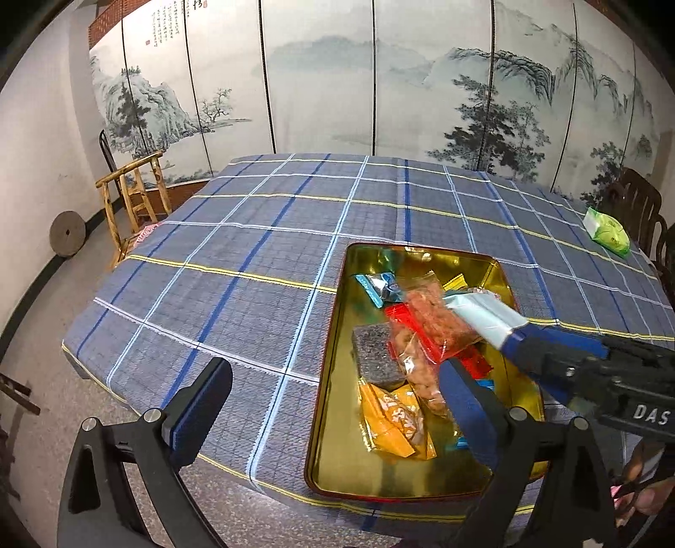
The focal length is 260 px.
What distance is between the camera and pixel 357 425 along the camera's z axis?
7.55 inches

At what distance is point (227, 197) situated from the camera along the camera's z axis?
49.3 centimetres

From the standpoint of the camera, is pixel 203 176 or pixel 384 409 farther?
pixel 203 176

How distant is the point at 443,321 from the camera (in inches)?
8.75

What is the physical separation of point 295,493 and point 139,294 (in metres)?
0.334

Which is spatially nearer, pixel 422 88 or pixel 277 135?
pixel 422 88

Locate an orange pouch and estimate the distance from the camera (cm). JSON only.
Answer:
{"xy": [392, 417], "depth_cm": 16.1}

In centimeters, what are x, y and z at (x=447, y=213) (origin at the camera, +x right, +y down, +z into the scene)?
(19.8, -13.0, 41.8)

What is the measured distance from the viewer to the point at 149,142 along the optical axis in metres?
1.204

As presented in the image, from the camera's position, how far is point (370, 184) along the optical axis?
19.71 inches

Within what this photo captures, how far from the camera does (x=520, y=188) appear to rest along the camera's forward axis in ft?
1.756

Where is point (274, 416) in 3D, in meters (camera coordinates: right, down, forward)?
(-0.053, 0.111, 0.198)

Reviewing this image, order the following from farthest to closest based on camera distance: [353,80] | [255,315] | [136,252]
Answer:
[353,80] > [136,252] > [255,315]

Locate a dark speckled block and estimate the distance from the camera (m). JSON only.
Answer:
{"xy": [373, 354], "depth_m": 0.207}

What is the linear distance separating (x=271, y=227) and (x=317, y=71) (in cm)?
95.8

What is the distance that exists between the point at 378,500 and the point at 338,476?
5.7cm

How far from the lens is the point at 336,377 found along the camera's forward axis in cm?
22.3

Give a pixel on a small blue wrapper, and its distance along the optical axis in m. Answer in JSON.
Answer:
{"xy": [380, 286], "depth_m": 0.266}

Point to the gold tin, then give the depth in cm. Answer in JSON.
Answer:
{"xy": [338, 464], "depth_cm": 16.9}

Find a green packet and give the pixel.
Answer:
[608,225]

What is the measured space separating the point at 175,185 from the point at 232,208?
146.8cm

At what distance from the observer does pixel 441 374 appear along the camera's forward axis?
10.5 cm

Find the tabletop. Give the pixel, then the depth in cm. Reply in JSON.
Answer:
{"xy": [253, 236], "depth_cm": 38.2}
